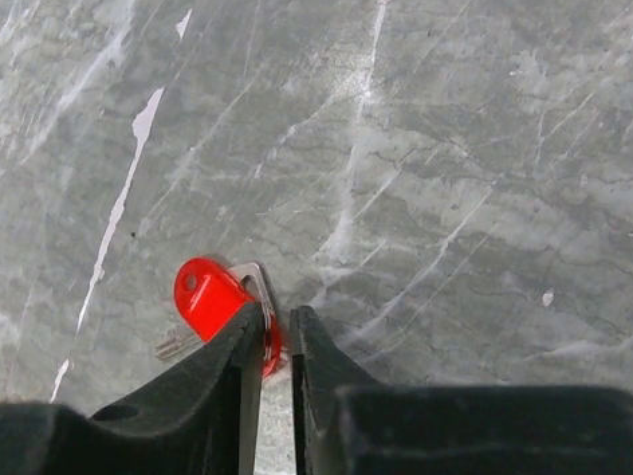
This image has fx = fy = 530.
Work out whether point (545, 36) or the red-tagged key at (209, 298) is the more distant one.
The red-tagged key at (209, 298)

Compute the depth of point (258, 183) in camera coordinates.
16.7 cm

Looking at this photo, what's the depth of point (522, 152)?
12.8 cm

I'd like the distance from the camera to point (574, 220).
12.1 cm

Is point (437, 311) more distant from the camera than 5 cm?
Yes

